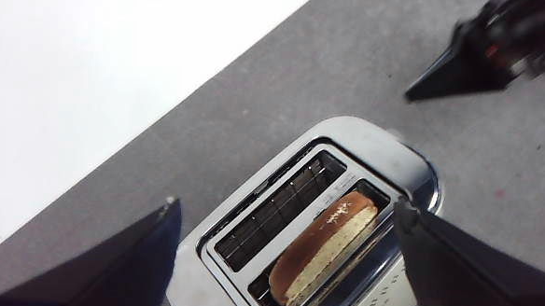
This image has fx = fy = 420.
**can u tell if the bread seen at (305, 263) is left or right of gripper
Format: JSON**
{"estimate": "right"}

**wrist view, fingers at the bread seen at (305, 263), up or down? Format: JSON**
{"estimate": "down"}

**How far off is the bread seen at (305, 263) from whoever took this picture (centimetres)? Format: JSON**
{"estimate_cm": 31.0}

